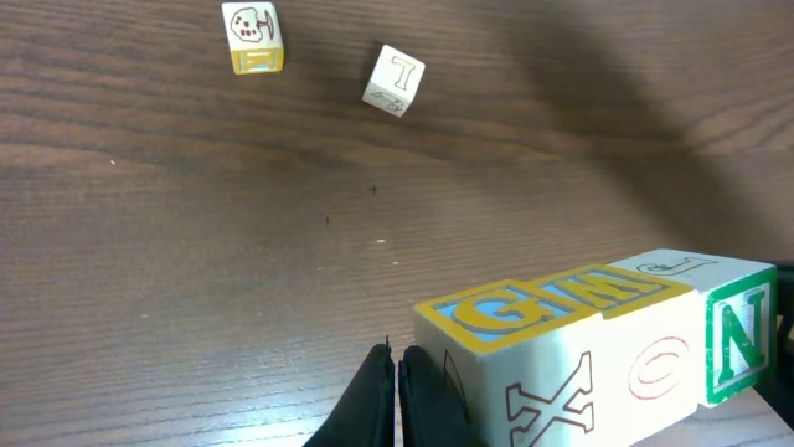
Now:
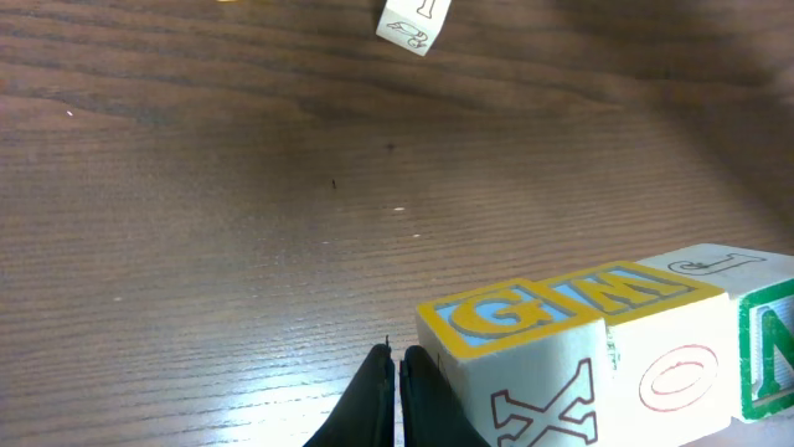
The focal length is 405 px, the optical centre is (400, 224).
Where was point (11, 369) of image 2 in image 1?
[52, 376]
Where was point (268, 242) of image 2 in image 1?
[272, 268]
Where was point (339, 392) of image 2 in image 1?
[331, 397]
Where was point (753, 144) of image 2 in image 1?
[672, 187]
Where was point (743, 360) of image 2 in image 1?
moved
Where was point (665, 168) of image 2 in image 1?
[601, 207]
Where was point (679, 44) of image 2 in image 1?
[607, 107]
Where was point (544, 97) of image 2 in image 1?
[499, 149]
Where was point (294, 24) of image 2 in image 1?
[296, 92]
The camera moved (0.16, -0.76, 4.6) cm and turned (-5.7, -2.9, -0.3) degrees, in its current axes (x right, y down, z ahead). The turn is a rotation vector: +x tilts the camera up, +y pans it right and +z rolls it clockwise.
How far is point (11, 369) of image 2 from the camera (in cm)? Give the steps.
In image 1: (52, 376)
Lens distortion: small
With the camera's turn undone = (52, 376) rotated by (5.7, 2.9, 0.3) degrees = (95, 325)
Parallax in x = 95 − 11 = 84 px
Pixels from centre = 95 − 400 = -305 px
Depth = (focal length × move right − pixels from centre × move ahead) ÷ parallax = (405 × 0.16 − (-305) × 4.6) ÷ 84 = (64.8 − (-1403)) ÷ 84 = 1467.8 ÷ 84 = 17.5 cm
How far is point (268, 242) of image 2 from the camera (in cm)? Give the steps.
In image 1: (272, 268)
Lens distortion: small
With the camera's turn undone = (272, 268) rotated by (5.7, 2.9, 0.3) degrees = (295, 227)
Parallax in x = 295 − 268 = 27 px
Pixels from centre = 295 − 400 = -105 px
Depth = (focal length × move right − pixels from centre × move ahead) ÷ parallax = (405 × 0.16 − (-105) × 4.6) ÷ 27 = (64.8 − (-483)) ÷ 27 = 547.8 ÷ 27 = 20.3 cm
